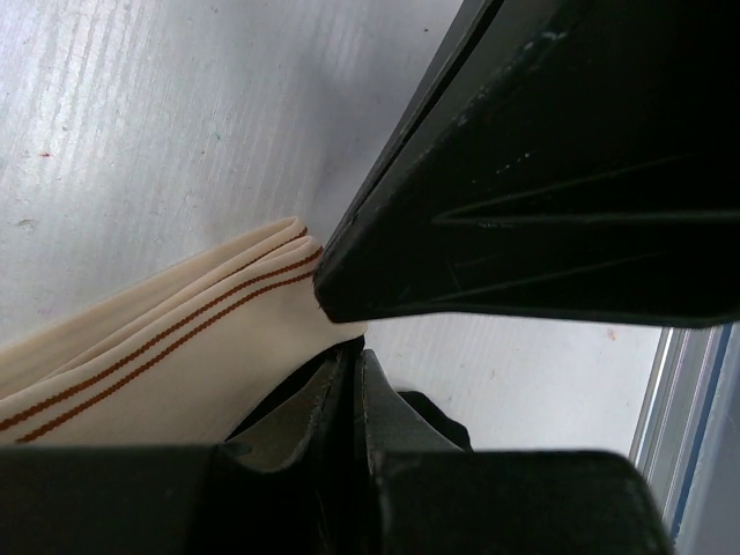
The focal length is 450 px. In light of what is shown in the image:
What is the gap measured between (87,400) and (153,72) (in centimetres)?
8.5

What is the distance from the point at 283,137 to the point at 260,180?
0.015m

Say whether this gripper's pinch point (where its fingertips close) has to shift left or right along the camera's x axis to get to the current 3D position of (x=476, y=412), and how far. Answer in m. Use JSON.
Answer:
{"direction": "right", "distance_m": 0.050}

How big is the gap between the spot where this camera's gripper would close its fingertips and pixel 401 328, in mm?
25

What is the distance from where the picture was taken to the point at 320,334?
5.38 inches

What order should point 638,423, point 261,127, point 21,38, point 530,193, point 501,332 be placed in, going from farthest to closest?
point 638,423 → point 501,332 → point 261,127 → point 21,38 → point 530,193

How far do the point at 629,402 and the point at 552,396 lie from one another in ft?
0.223

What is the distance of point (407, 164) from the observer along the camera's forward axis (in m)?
0.076

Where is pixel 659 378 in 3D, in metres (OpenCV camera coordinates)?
(0.163, 0.056, 0.258)

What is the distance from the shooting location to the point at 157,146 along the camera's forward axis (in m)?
0.117

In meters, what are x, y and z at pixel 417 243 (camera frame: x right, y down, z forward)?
(0.007, -0.007, 0.081)

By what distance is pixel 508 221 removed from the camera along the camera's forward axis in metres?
0.073

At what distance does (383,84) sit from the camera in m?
0.148

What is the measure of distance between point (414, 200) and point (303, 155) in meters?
0.072

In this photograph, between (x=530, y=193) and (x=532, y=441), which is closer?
(x=530, y=193)

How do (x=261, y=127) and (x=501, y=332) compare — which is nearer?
(x=261, y=127)

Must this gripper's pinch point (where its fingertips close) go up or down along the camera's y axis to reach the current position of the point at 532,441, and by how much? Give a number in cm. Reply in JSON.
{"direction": "down", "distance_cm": 5.0}

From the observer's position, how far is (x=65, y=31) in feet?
0.343

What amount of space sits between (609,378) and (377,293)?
19.4cm

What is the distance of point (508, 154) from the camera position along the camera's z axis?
0.217ft

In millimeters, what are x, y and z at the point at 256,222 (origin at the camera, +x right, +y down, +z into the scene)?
(-36, -17, 132)

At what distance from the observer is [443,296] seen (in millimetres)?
87

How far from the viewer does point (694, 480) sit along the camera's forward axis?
0.938 ft

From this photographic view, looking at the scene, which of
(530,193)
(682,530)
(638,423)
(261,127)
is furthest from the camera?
(682,530)

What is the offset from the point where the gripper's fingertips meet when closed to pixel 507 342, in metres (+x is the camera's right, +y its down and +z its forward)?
(0.063, 0.002, 0.044)

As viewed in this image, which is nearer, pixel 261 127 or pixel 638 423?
pixel 261 127
